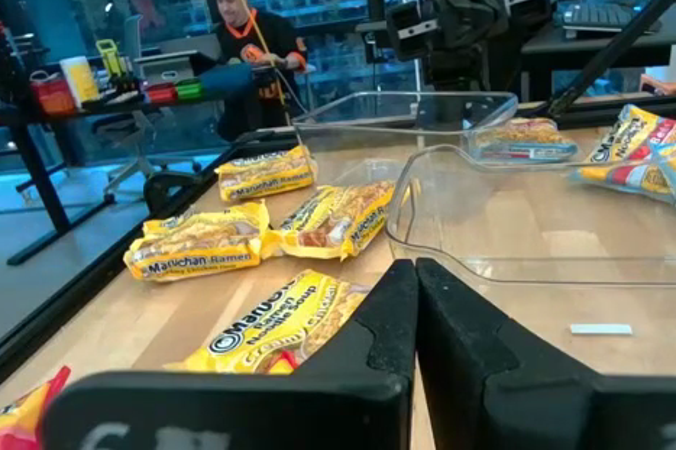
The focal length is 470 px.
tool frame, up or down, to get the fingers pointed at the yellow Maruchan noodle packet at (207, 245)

Shift down.

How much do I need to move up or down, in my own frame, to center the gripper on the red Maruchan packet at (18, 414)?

Move 15.2 cm down.

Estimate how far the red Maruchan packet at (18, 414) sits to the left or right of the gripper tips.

Looks like 20.9 cm to the left.

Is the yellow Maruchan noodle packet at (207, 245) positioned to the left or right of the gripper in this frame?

left

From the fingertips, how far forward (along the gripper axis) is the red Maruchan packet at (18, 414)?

Roughly 10.8 cm.

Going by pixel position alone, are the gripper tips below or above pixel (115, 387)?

The gripper tips appear above pixel (115, 387) in the picture.

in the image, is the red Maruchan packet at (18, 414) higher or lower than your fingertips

In the image, the red Maruchan packet at (18, 414) appears lower than the fingertips.

